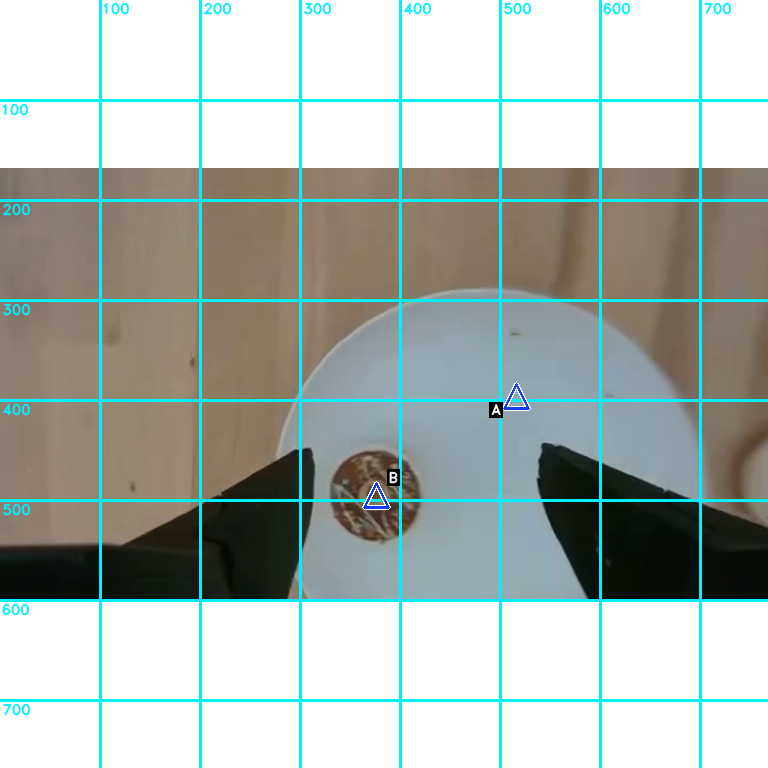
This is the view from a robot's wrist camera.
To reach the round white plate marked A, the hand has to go right.
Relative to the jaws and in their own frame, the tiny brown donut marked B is 1.6 cm left, 6.1 cm down and 6.7 cm forward.
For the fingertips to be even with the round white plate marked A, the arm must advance 7.9 cm.
